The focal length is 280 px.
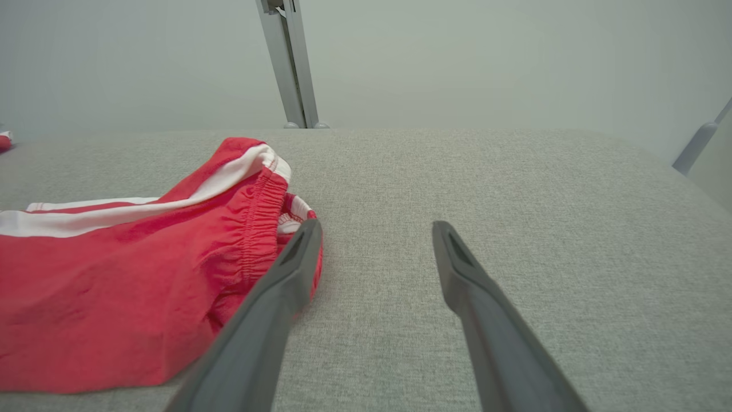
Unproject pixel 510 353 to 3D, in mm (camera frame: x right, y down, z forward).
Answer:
(31, 32, 60)

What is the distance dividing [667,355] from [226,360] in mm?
230

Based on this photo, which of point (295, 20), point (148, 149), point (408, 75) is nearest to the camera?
point (148, 149)

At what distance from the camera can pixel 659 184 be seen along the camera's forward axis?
0.271 metres

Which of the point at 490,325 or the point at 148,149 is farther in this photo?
the point at 148,149

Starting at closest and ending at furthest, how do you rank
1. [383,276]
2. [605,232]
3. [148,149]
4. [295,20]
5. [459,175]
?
1. [383,276]
2. [605,232]
3. [459,175]
4. [148,149]
5. [295,20]

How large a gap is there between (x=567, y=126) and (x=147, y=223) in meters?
0.803

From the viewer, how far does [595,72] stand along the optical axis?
1.877 ft

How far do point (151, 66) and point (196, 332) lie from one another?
0.705 metres

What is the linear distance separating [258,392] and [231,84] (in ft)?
2.320

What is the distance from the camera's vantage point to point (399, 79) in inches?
23.91

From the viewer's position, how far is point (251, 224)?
16.7 centimetres

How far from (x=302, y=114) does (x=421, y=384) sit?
2.116ft

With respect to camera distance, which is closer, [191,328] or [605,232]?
[191,328]

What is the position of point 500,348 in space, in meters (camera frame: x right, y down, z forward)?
(0.030, 0.032, 0.062)

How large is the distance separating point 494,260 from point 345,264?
107mm

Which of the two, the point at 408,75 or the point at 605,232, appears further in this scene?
the point at 408,75

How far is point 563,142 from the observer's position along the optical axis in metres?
0.335

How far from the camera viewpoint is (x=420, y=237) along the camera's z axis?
218 millimetres

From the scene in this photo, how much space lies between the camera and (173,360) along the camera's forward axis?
14.6cm

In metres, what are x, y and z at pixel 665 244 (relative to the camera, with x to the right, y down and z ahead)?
(0.236, 0.030, 0.211)

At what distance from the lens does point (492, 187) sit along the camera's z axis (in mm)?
262

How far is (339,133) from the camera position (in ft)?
1.221
